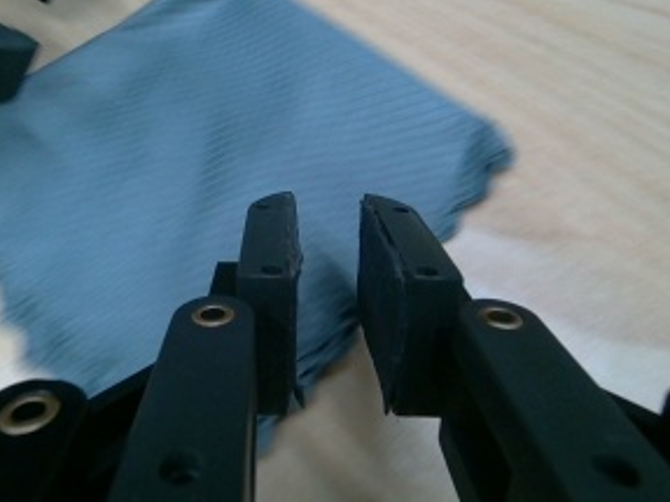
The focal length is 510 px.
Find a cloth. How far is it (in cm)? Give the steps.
Position in the image: (222, 103)
Opposite edges: (10, 323), (403, 70)
Span in the image = sqrt((403 - 10)^2 + (323 - 70)^2) = 467 px
Real span ≈ 12.8 cm
Depth = focal length * real span / span in the image = 510 * 12.8 / 467 = 14.0 cm
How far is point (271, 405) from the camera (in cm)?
7.7
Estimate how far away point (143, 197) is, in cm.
13.5
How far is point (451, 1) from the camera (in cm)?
16.9
